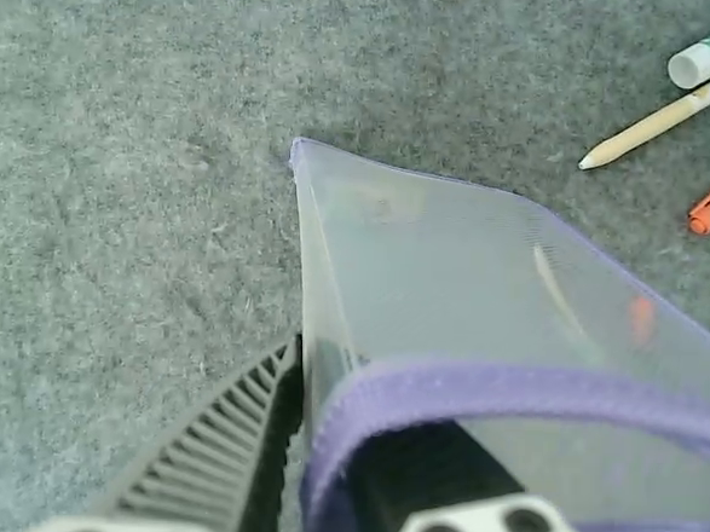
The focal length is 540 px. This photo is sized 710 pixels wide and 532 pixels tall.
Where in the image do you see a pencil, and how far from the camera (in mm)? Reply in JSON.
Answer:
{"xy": [653, 122], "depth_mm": 294}

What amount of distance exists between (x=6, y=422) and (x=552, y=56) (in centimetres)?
33.5

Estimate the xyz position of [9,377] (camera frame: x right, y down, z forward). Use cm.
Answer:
(-16.8, 5.4, 26.4)

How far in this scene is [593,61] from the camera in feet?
0.977

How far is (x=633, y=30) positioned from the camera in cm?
30.0

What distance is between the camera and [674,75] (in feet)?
0.992

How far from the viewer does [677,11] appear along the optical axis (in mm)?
304

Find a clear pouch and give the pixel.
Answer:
(448,287)

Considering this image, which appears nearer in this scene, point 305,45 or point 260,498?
point 260,498

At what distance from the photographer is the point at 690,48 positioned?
29.3 centimetres

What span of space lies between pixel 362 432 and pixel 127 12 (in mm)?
261

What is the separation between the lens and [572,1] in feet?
0.974

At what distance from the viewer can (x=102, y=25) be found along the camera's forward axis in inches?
10.58

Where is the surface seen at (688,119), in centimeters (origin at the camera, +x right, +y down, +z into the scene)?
(18.5, -8.1, 30.5)

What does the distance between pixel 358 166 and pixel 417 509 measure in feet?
0.702

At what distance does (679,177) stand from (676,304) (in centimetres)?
7.0

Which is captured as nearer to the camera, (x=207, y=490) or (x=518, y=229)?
(x=207, y=490)

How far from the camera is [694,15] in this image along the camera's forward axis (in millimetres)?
305

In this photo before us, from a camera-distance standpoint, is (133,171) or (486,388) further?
(133,171)

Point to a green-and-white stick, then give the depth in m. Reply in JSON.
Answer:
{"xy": [708, 57], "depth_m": 0.288}
